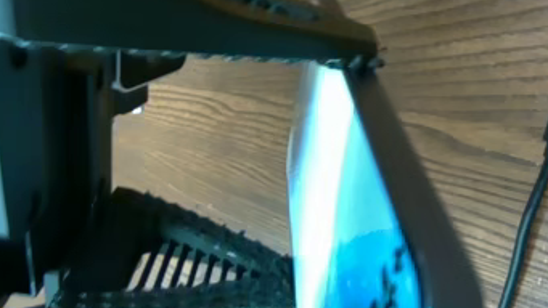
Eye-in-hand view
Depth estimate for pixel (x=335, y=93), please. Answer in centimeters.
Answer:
12.6 cm
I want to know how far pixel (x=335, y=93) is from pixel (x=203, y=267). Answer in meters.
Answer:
0.082 m
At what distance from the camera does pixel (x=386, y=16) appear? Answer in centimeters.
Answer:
27.6 cm
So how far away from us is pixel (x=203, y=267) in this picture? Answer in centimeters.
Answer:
17.5 cm
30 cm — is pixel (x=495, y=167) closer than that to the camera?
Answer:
yes
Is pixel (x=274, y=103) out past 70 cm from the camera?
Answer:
no
